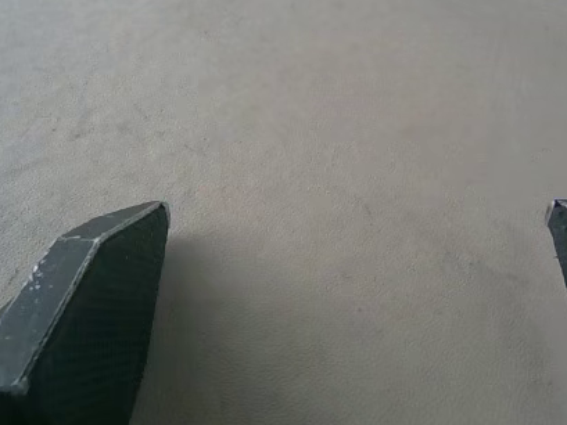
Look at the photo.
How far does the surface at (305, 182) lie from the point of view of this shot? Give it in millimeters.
I'd say 119 millimeters.

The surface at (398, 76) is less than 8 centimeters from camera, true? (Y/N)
N

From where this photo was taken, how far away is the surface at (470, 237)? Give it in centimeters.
The depth is 11.2 centimeters.

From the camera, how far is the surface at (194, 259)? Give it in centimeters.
Its depth is about 10.6 centimeters.

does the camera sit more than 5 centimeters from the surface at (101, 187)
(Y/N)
Y

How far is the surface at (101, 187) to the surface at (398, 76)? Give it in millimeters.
Roughly 80 millimeters.

